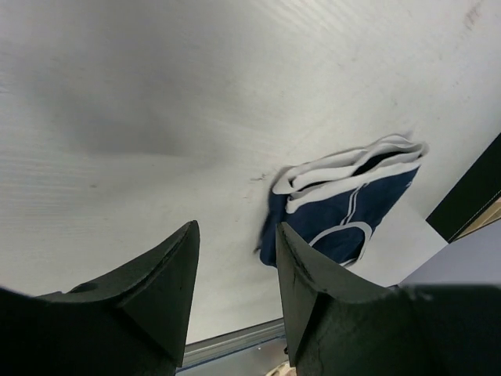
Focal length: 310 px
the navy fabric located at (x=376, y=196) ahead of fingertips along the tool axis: 10.1 cm
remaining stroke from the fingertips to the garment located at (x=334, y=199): 8.1 cm
